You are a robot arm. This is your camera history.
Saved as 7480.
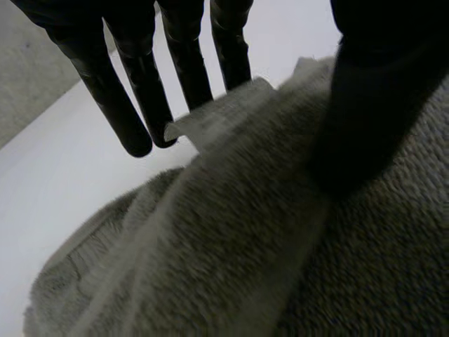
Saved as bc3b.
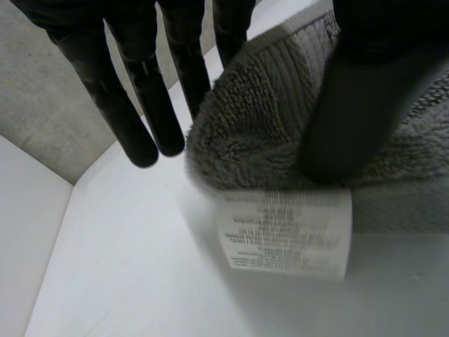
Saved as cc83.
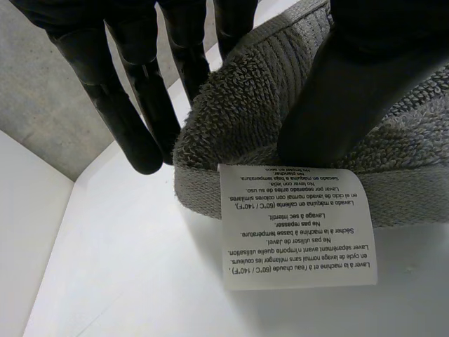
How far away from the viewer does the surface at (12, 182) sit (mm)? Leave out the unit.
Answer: 480
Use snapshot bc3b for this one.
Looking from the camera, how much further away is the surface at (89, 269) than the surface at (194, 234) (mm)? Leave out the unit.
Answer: 74
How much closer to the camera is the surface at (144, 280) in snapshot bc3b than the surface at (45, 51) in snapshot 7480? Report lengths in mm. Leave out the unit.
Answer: 292
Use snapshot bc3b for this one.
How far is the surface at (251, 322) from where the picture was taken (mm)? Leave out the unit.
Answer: 146
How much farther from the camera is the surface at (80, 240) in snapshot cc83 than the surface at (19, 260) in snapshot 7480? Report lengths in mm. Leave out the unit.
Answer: 72
